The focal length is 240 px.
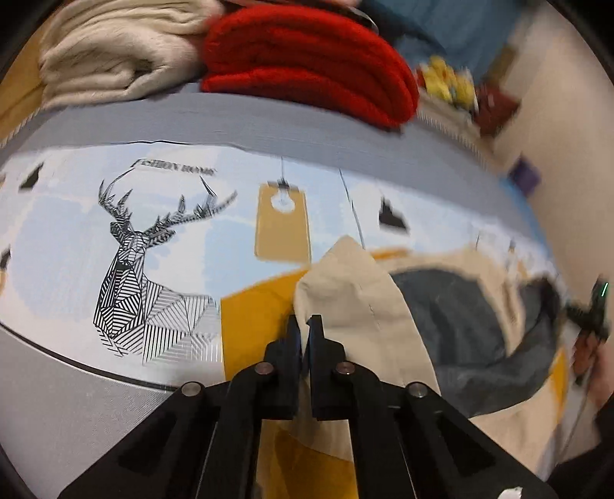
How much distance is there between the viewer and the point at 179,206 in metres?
0.222

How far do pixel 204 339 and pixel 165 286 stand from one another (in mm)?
57

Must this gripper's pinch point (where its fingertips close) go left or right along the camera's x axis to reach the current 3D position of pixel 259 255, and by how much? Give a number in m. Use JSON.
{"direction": "left", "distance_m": 0.043}

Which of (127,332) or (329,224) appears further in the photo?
(329,224)

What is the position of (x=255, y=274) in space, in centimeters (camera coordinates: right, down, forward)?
(-4.6, 1.3, 20.7)

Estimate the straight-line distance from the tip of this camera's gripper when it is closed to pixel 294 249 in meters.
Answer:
0.115

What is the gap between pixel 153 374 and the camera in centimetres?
13.4

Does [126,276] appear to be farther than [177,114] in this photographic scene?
No

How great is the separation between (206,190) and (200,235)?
0.065 m

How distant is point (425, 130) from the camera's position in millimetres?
754

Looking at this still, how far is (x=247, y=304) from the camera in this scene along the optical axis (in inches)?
7.36

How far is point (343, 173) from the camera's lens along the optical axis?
34.8 cm

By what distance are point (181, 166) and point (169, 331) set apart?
0.208 m

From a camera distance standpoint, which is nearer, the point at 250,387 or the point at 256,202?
the point at 250,387

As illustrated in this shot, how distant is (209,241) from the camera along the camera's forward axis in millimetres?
212

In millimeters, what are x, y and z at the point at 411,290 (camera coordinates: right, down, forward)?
(109, 32, 226)

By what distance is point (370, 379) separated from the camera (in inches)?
2.98

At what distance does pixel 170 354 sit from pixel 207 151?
0.878 feet

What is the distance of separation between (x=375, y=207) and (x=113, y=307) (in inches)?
13.06

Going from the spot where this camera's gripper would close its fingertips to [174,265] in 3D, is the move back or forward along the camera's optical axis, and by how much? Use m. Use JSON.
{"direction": "forward", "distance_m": 0.056}

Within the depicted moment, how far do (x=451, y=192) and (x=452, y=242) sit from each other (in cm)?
20.7

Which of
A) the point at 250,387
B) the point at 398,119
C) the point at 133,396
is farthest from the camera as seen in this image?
the point at 398,119

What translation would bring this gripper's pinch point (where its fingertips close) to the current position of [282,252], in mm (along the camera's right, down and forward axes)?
(-23, -41, 99)

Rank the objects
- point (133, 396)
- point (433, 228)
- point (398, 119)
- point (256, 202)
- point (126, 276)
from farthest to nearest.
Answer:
point (398, 119) > point (433, 228) > point (256, 202) > point (126, 276) > point (133, 396)

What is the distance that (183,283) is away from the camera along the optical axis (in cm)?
18.1

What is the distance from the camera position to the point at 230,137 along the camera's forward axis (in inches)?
12.66

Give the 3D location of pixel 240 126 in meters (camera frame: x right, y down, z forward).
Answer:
(-0.114, -0.229, 0.349)
